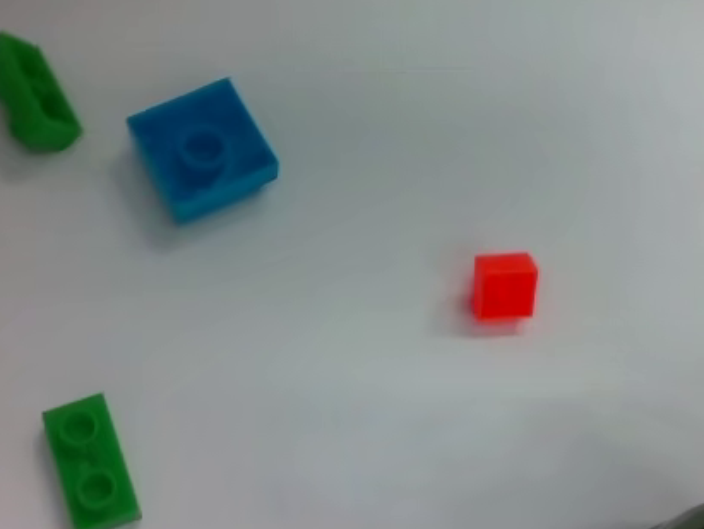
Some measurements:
Estimate the camera's range to the spot at pixel (569, 480). Use cm.
Answer:
27.1
Report the point-to-point distance between the spot at pixel (569, 480) and the spot at pixel (487, 110). Use cm.
Answer:
11.3
Estimate, in the real 3D scene, the distance from the spot at pixel (149, 261) to the spot at pixel (161, 469). Use cm.
Answer:
5.8
Taking depth into account, what's the distance between the spot at pixel (206, 47) and the spot at pixel (252, 161) in cm?
Answer:
4.9
